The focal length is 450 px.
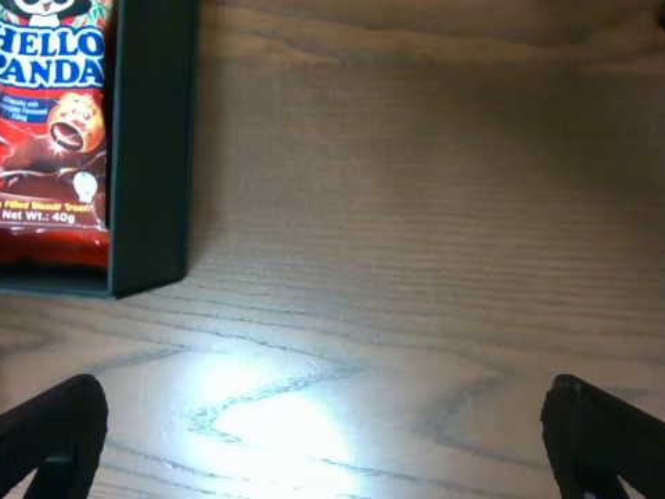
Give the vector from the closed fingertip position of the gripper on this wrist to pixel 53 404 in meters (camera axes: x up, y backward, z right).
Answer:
(0.007, 0.017, -0.047)

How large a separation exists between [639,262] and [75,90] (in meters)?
0.305

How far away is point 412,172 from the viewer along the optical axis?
266 millimetres

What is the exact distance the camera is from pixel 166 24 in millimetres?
232

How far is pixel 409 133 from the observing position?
266 millimetres

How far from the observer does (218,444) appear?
27.9 centimetres

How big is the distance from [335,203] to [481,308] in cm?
10.6

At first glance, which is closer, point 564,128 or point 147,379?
point 564,128

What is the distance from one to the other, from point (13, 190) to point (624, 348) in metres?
0.328

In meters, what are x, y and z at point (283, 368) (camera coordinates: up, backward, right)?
(-0.072, -0.275, -0.030)

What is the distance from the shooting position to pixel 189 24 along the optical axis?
0.259 meters

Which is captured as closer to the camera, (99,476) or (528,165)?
(528,165)

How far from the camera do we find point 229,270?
0.275 meters

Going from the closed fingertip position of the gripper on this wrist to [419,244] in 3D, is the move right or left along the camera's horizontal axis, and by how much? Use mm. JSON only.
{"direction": "right", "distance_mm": 53}

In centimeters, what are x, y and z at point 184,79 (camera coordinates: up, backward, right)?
(9.9, -25.9, -8.6)

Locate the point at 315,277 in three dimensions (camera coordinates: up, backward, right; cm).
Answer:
(-1.7, -27.2, -1.1)

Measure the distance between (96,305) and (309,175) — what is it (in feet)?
0.520

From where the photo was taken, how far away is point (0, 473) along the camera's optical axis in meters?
0.065

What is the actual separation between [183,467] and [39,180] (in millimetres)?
192

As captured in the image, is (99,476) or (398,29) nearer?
(398,29)

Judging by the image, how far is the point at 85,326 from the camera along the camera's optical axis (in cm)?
28.2

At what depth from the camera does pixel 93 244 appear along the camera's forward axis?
0.778 feet

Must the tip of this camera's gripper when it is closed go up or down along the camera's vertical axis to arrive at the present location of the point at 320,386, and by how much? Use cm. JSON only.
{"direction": "down", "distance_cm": 4.9}

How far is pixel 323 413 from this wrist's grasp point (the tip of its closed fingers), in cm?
19.1

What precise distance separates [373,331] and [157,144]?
16.0 centimetres
